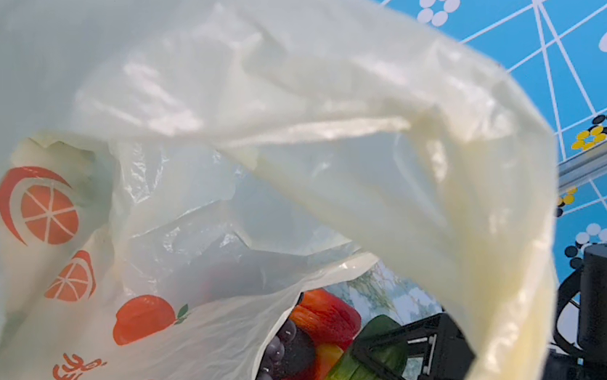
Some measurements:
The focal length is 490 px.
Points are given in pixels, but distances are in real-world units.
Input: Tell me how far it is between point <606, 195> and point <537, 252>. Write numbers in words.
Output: Thirty-seven inches.
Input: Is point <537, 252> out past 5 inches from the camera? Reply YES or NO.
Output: NO.
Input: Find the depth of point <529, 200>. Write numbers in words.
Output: Three inches.
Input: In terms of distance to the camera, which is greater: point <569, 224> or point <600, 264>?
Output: Point <569, 224>.
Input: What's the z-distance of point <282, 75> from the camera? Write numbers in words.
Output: Three inches.
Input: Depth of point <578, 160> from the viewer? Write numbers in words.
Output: Thirty-six inches.
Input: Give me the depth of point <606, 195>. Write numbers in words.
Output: Thirty-five inches.
